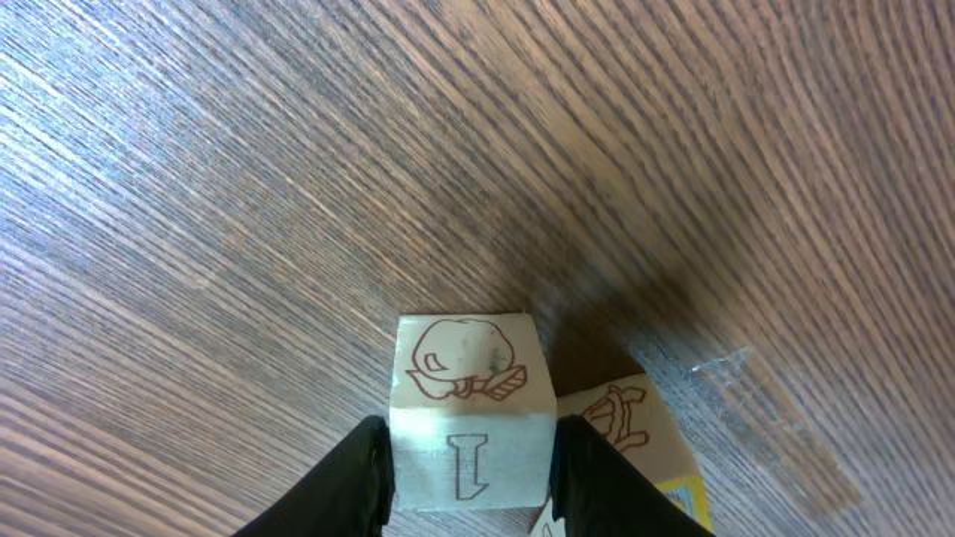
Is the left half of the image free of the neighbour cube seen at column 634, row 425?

yes

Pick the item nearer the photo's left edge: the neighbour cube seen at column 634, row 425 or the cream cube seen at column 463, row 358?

the cream cube

